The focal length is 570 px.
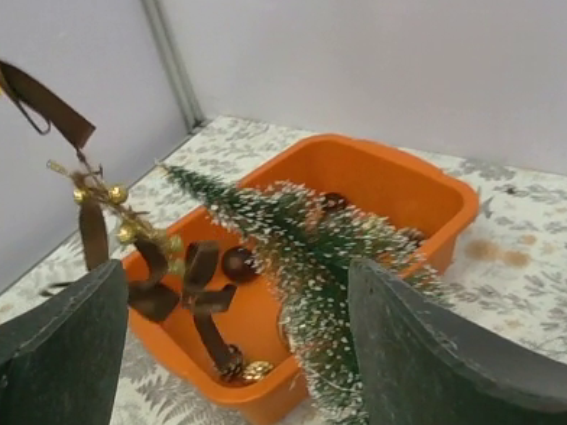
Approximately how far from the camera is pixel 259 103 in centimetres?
106.6

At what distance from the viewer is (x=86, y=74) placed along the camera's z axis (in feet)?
3.20

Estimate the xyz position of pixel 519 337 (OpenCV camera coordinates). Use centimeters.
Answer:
(25.0, 13.3, 62.2)

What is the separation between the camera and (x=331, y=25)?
861mm

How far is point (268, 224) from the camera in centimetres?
28.2

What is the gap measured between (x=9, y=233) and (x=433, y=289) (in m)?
0.82

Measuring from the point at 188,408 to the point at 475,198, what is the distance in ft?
1.30

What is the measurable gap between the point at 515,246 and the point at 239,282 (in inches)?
13.79

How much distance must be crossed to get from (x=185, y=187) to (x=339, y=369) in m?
0.12

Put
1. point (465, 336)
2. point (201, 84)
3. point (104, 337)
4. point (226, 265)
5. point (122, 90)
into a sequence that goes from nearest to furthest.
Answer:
point (465, 336) < point (104, 337) < point (226, 265) < point (122, 90) < point (201, 84)

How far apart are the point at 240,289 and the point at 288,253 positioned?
1.553 feet

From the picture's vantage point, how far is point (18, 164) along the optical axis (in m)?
0.91

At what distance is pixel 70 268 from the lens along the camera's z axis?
869 millimetres

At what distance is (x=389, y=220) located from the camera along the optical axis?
0.78 m

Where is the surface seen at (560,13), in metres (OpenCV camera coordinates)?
(0.320, -0.231, 0.672)

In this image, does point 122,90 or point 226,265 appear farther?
point 122,90

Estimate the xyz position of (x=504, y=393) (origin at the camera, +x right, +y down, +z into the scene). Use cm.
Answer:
(2.4, 2.0, 6.5)

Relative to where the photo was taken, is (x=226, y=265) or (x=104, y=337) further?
(x=226, y=265)

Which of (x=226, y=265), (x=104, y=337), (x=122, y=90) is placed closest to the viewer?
(x=104, y=337)

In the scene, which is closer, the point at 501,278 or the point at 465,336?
the point at 465,336

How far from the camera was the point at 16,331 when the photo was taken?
3.62 inches

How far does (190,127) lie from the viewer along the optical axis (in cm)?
119.5

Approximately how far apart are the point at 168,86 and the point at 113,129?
0.15 meters
